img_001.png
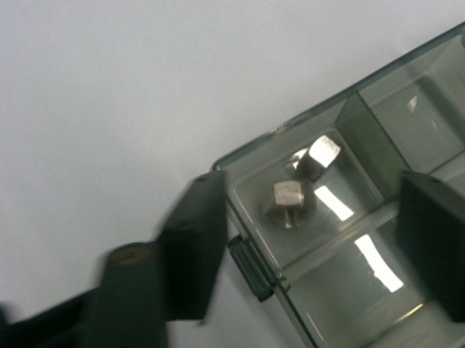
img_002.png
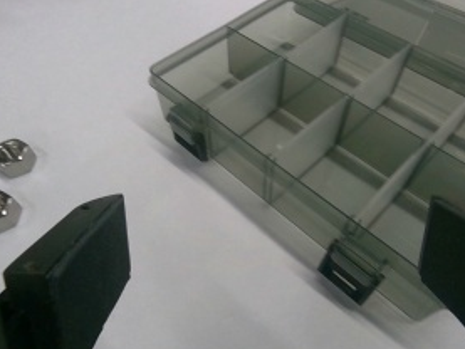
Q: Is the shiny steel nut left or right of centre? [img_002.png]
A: left
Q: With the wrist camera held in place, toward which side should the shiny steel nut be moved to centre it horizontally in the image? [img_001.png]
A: left
